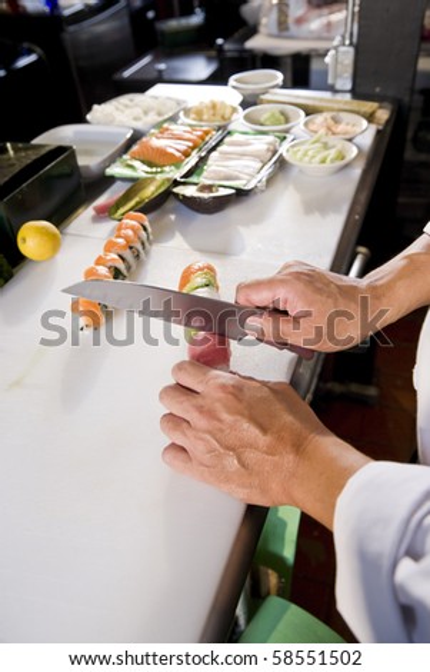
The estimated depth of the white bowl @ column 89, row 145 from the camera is 1462 mm.
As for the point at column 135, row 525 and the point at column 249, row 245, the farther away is the point at column 249, row 245.
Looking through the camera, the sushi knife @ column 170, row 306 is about 1006 mm away.
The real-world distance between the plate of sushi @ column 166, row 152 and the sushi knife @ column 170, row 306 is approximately 430 mm.
